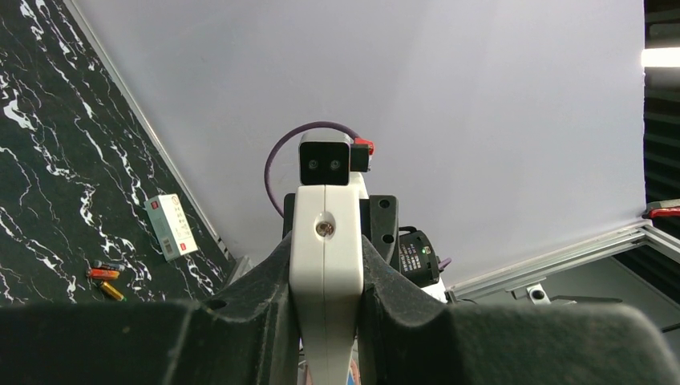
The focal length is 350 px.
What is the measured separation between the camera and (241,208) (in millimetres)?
825

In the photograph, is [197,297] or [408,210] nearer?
[197,297]

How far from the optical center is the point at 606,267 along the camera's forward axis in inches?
130.07

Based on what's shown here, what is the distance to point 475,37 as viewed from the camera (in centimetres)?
65.7

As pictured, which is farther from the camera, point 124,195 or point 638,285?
point 638,285

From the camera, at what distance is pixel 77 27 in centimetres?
61.2

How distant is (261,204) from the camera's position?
0.820 meters

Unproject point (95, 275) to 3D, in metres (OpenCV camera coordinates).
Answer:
(-0.313, 0.105, 0.452)

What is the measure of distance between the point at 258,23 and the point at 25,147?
0.440m

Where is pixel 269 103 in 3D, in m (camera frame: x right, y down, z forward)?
(-0.134, -0.195, 0.729)

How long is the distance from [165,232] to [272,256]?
55.8cm

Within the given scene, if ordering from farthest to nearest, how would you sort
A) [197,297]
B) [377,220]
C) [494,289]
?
[494,289]
[197,297]
[377,220]

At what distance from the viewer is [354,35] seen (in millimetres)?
670

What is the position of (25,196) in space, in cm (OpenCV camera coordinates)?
(-37.1, 0.0, 41.2)

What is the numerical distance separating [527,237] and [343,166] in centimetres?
72.5

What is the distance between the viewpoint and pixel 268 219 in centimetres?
83.3

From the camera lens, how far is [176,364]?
0.034 meters

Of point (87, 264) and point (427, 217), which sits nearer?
point (87, 264)

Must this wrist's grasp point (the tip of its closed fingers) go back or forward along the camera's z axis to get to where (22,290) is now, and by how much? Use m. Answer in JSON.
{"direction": "forward", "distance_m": 0.221}

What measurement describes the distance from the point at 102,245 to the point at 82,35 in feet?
1.308

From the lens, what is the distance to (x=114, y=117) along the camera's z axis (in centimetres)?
61.3

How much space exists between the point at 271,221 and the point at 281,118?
0.819 feet

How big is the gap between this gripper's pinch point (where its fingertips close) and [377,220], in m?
0.107

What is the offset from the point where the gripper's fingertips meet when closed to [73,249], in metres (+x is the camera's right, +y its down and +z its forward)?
(-0.335, 0.052, 0.295)

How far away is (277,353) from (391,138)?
70.0cm

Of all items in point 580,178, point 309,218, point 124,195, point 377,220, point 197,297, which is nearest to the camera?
point 309,218

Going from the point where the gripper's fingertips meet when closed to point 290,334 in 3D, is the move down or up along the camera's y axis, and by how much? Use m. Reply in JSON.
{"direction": "down", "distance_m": 0.021}
